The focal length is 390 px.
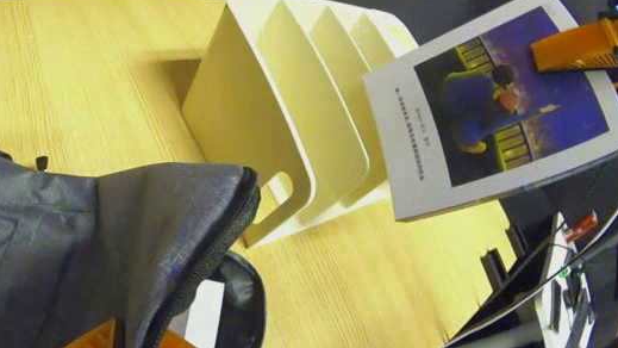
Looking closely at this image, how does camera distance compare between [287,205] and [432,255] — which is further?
[432,255]

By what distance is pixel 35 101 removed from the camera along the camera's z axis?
0.354 meters

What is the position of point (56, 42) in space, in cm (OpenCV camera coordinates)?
(-33.4, -22.2, 42.0)

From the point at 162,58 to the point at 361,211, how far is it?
1.259 ft

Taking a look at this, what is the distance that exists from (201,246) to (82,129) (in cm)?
34.3

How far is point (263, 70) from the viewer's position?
1.117 feet

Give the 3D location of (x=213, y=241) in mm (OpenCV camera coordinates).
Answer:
(-31, 26, 125)

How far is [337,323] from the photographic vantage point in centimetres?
43.5

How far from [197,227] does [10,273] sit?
0.222 meters

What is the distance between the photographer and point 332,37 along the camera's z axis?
0.488m

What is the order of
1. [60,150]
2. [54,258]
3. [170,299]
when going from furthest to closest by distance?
[60,150] → [54,258] → [170,299]

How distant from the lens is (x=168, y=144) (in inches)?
16.96

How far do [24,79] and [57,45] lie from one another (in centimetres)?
9.2

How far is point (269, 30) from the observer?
43.4 centimetres

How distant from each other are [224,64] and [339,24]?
191mm

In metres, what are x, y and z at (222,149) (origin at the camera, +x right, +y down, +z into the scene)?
(-0.097, -0.031, 0.420)

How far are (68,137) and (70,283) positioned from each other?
20.3 cm

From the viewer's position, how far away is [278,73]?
17.28 inches

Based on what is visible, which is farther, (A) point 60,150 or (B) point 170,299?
(A) point 60,150

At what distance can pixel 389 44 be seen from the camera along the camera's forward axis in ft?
1.763

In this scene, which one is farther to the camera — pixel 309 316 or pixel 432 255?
pixel 432 255

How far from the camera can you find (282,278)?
16.65 inches

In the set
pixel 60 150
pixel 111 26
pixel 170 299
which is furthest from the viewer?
pixel 111 26
